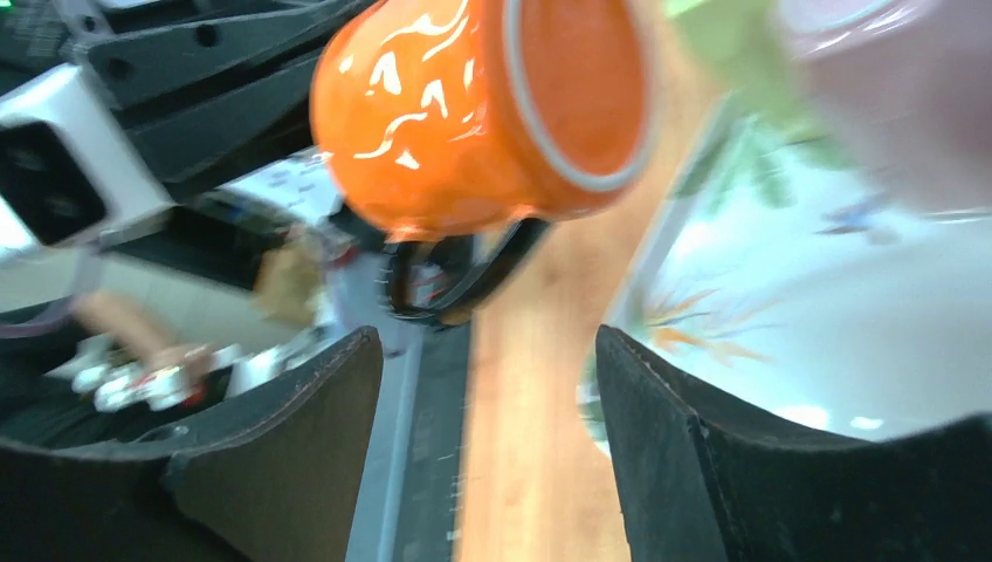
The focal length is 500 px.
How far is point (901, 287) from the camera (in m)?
0.222
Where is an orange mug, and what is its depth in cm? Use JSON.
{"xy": [483, 114], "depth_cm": 12.6}
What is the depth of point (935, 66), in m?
0.155
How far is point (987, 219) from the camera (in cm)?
20.5
